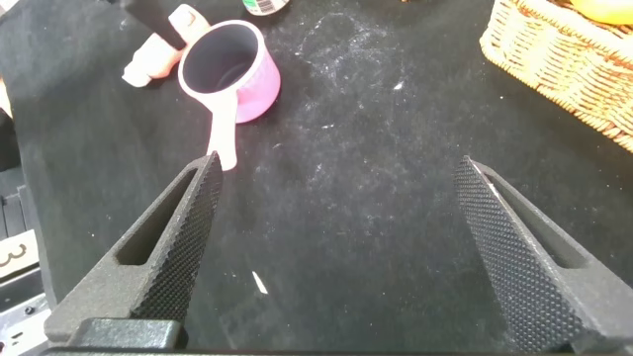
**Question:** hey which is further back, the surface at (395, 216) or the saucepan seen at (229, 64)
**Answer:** saucepan seen at (229, 64)

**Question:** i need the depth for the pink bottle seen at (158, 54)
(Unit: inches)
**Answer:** 14.7

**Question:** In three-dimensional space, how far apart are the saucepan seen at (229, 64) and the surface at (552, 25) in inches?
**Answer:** 11.4

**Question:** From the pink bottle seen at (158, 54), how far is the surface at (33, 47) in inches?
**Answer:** 12.1

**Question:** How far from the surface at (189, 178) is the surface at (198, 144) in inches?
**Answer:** 9.1

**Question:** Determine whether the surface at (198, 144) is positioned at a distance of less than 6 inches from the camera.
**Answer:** No.

